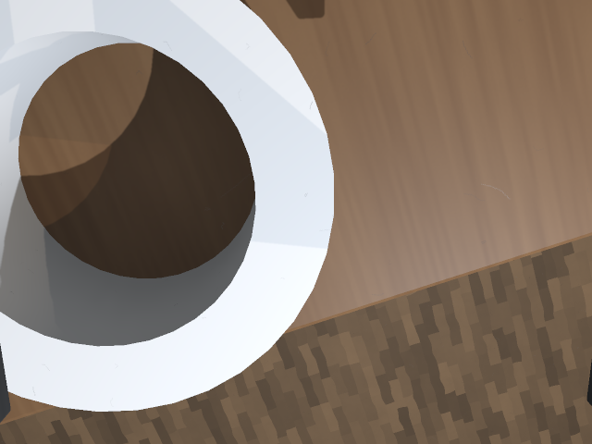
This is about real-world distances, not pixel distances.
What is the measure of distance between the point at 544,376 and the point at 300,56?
3.834ft

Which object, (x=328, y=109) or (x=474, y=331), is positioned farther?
(x=474, y=331)

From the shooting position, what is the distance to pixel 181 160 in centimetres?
17.8

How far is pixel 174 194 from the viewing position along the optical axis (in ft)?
0.59

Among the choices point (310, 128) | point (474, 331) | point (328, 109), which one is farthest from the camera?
point (474, 331)

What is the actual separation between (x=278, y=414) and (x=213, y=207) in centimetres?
104.6

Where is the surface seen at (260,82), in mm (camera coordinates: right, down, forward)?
(-8, -32, 126)

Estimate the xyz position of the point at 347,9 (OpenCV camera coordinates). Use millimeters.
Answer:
(16, -64, 168)

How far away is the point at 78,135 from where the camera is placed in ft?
0.57

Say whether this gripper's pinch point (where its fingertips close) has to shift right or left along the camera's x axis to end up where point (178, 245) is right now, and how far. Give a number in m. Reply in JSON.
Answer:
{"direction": "left", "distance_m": 0.039}

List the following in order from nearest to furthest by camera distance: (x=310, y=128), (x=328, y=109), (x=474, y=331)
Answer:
(x=310, y=128) < (x=328, y=109) < (x=474, y=331)

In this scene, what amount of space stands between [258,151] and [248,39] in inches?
0.98

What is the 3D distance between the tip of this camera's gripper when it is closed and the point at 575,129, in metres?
0.13

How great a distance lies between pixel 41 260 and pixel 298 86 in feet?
0.32

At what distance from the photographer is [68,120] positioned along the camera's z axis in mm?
173

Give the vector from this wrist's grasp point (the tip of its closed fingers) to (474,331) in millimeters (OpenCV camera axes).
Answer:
(358, 195, 1016)

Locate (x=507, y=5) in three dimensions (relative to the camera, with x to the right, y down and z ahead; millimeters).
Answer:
(65, -66, 170)

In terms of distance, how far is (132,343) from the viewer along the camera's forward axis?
0.14 metres

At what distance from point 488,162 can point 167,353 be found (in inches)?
4.61

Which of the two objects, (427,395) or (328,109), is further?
(427,395)

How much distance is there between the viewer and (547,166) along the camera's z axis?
0.18 metres

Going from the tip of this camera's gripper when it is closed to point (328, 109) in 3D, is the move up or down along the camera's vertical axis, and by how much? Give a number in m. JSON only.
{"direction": "up", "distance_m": 0.061}

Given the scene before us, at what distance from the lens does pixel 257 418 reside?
1147 millimetres

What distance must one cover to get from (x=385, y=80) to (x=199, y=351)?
0.325 feet

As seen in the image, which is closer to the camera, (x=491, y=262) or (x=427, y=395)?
(x=491, y=262)

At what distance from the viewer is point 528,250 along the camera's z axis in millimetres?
191

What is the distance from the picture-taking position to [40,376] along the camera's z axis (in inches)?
5.61
